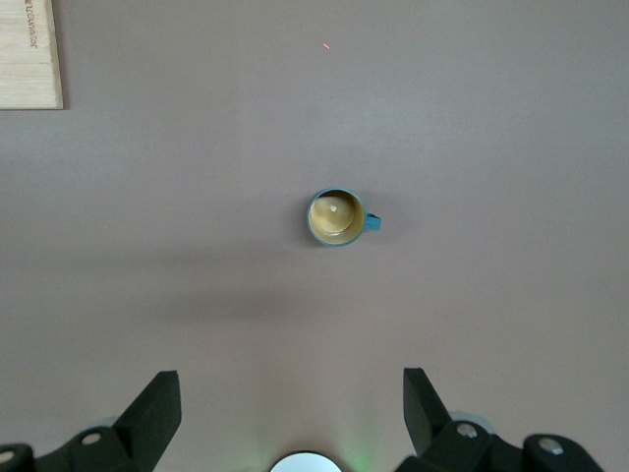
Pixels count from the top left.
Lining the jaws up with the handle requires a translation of ten centimetres right and four centimetres up.
